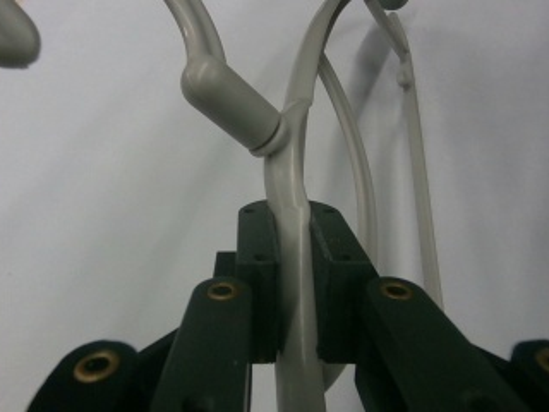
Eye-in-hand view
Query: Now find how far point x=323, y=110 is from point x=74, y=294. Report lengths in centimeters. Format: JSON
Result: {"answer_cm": 18.1}
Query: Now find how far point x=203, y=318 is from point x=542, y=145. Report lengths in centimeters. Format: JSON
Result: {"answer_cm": 23.9}
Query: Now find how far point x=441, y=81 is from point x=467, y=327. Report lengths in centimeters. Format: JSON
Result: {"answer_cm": 15.7}
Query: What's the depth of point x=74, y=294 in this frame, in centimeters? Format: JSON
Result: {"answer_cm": 19.0}
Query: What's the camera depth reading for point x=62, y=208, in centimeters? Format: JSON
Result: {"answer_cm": 21.4}
